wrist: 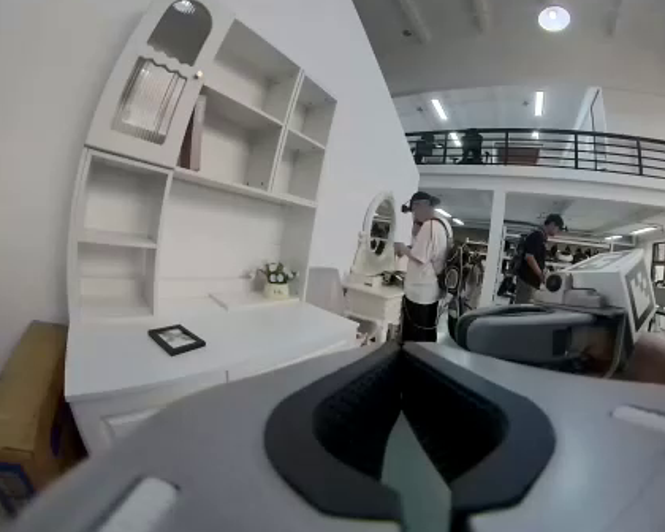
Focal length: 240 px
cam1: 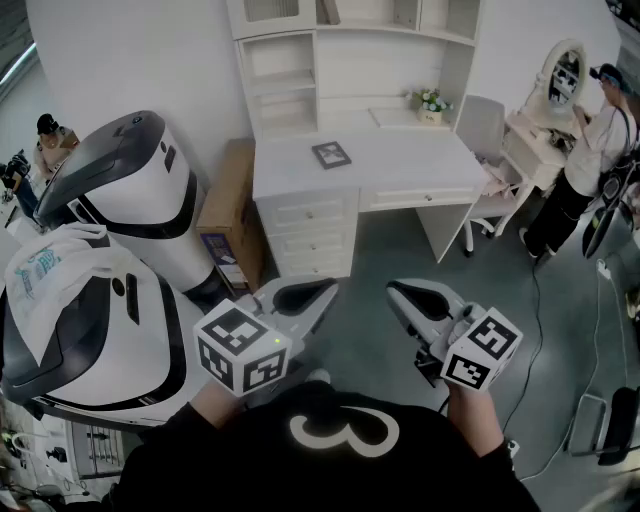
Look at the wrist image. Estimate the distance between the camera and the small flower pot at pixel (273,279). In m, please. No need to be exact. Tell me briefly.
It's 1.2 m away.
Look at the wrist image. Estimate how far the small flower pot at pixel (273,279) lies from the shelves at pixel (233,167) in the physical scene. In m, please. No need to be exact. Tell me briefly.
Close to 0.6 m.
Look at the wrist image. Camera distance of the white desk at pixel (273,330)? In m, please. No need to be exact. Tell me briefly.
1.0 m or so.
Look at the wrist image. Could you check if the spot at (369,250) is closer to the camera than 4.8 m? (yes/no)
Yes.
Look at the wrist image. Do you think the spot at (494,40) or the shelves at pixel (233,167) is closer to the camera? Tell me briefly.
The shelves at pixel (233,167) are closer.
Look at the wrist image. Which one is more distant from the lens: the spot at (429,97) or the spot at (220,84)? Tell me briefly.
the spot at (429,97)
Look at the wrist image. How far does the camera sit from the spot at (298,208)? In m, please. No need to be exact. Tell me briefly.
It's 1.4 m away.
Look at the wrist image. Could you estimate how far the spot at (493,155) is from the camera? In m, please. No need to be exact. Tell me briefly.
It's 3.7 m away.
